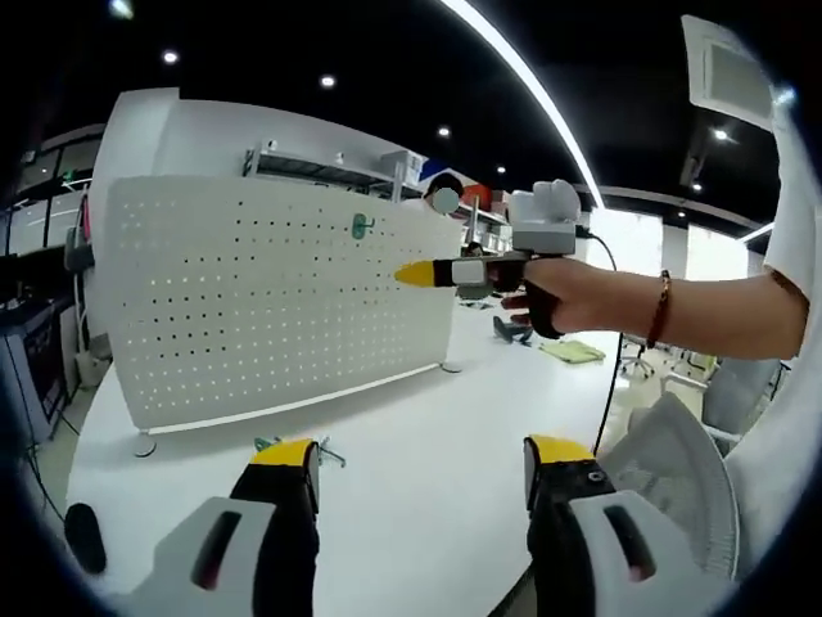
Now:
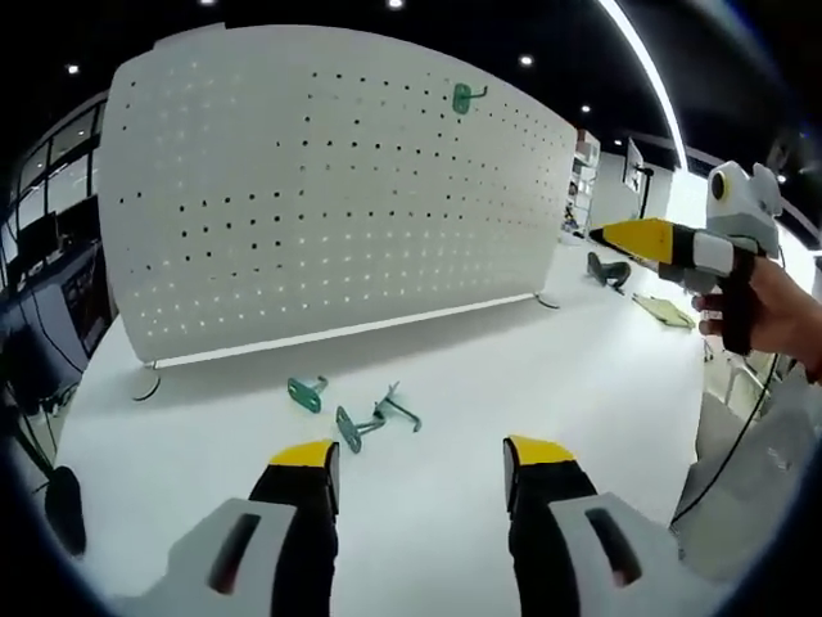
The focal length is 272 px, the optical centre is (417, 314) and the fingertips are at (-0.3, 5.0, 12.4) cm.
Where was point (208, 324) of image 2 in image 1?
[191, 402]
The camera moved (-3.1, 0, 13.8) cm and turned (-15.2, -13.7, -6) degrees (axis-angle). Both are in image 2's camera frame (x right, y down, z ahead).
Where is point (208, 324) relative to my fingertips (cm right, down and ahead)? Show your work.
Same point in image 1: (191, 402)
Lens distortion: too large to triangulate
Depth ≈ 24.0 cm
Right of the camera ≈ -23.5 cm
Down from the camera ≈ 1.1 cm
From the fingertips = (right, down, depth) − fingertips = (-23.5, 1.1, 24.0) − (-0.3, 5.0, 12.4) = (-23.2, -3.9, 11.6) cm
Would closing now pinch that exact spot? no
